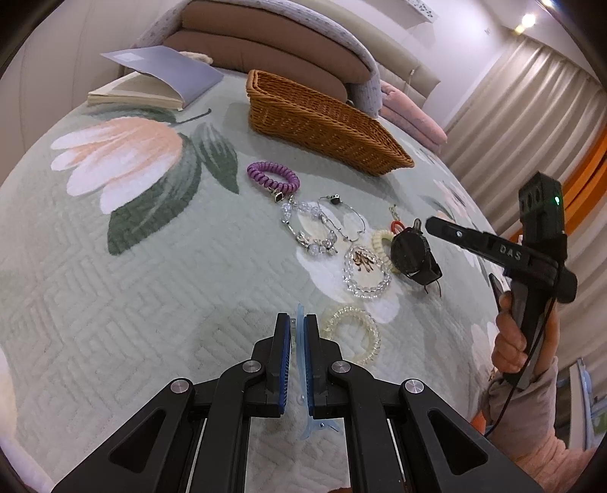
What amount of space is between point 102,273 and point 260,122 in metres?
0.263

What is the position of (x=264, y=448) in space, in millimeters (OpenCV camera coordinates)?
(-19, 105, 98)

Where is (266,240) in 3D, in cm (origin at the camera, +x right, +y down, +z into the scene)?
(-2.5, -1.5, 18.3)

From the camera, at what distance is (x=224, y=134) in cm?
24.9

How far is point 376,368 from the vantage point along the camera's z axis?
16.0 centimetres

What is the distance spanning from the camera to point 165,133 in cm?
20.5

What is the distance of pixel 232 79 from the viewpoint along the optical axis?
1.410 ft

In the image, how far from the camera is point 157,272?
0.419 ft

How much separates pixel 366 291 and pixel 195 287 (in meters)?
0.142

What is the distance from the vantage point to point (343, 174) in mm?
319

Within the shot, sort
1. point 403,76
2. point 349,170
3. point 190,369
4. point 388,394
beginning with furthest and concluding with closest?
point 403,76, point 349,170, point 190,369, point 388,394

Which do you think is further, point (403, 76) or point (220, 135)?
point (403, 76)

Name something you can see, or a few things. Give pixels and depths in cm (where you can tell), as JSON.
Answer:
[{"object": "black watch", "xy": [412, 252], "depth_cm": 22.7}, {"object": "crystal bead bracelets", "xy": [366, 273]}, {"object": "wicker basket", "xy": [323, 121], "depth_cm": 25.8}, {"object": "floral bedspread", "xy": [133, 266], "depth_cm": 12.1}, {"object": "clear coil hair tie", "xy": [353, 334]}, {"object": "wire bangle", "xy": [347, 220]}]

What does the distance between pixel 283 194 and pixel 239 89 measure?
0.360 m

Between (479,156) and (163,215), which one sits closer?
(163,215)

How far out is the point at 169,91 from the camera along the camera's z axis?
0.229m

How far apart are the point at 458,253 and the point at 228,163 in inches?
17.14

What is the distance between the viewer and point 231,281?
0.150m
